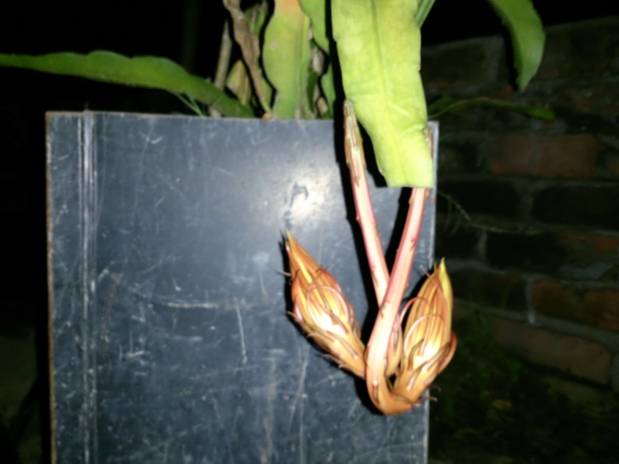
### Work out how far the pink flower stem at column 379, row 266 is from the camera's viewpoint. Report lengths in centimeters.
About 33.9 centimeters.

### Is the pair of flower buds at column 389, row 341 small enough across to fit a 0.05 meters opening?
No.

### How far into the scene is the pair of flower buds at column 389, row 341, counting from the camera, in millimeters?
About 325 millimeters.

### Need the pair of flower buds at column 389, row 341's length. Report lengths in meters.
About 0.164 meters.

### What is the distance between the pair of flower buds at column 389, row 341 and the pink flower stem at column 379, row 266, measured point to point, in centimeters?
About 4.0 centimeters.

